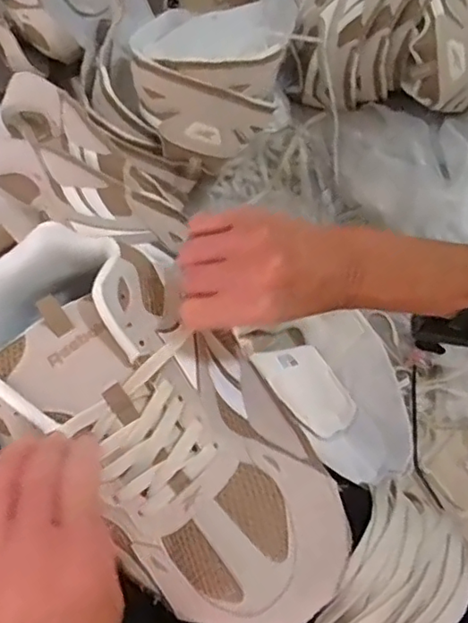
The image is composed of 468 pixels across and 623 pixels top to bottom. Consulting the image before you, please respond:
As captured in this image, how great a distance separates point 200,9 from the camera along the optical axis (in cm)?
89.2

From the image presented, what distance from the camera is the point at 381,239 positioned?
1.097 feet

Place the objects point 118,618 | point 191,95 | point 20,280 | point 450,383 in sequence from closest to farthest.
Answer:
point 118,618 → point 20,280 → point 191,95 → point 450,383

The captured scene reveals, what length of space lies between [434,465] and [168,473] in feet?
1.581

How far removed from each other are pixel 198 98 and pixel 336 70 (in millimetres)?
188

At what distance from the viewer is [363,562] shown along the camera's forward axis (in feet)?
1.077

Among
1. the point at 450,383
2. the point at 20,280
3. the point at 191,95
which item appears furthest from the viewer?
the point at 450,383

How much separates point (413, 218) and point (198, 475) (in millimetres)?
487

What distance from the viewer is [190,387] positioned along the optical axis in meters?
0.335

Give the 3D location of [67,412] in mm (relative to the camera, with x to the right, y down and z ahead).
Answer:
(-90, 54, 319)

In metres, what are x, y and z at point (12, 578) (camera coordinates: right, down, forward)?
(-0.088, 0.106, 0.237)

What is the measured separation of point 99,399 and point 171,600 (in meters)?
0.121

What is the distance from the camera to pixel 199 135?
642 mm

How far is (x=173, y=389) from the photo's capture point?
331 mm

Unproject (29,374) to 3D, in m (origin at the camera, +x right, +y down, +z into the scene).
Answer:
(-0.112, 0.034, 0.322)

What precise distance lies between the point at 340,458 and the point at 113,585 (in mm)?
382

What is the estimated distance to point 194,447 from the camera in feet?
1.068

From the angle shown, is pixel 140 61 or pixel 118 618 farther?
pixel 140 61

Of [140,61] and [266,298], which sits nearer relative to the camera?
[266,298]

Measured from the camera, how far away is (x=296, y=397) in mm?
652

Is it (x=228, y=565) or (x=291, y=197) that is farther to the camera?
(x=291, y=197)

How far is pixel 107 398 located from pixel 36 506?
0.265 feet

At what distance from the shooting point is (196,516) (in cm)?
31.1
